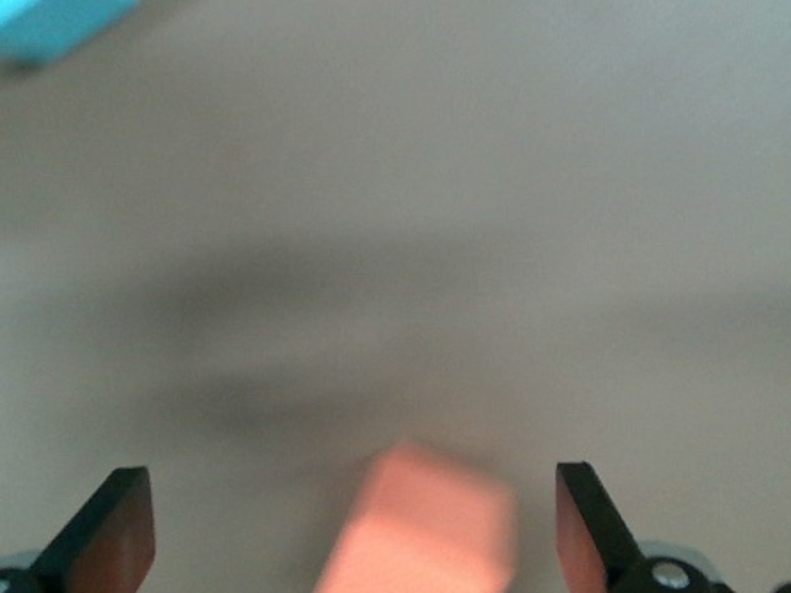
How does the arm need to move the fingertips, in the gripper frame, to reach the orange block at x=412, y=569? No need to be exact.
Right by 0.02 meters, down by 0.09 meters and forward by 0.09 meters
